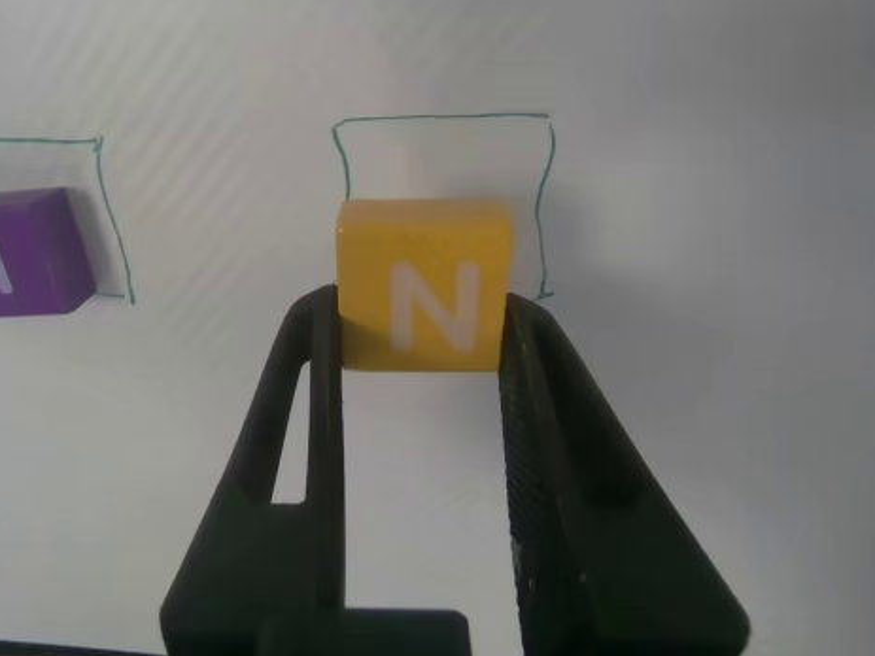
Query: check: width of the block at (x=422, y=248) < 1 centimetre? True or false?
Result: False.
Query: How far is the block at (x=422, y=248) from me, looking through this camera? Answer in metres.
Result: Around 0.110 metres.
